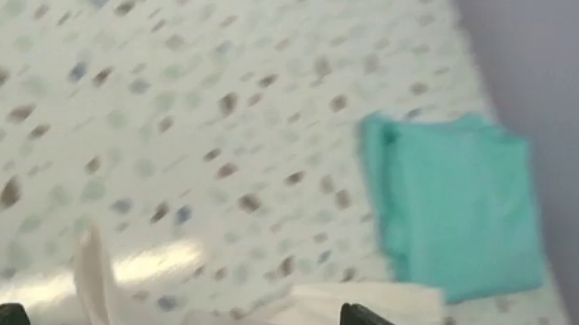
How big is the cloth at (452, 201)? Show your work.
Real span ≈ 20.4 cm
Endpoints: (441, 124), (466, 298)
Span in pixels = √((466 - 441)² + (298 - 124)²) = 176 px
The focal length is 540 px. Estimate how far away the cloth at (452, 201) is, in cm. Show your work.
Distance = focal length × real span / span in pixels = 540 × 20.4 / 176 = 62.6 cm
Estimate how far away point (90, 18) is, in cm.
49.5
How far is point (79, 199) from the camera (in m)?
0.451
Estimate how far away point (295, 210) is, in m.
0.540
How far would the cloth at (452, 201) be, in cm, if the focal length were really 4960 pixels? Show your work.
Distance = focal length × real span / span in pixels = 4960 × 20.4 / 176 = 574.9 cm
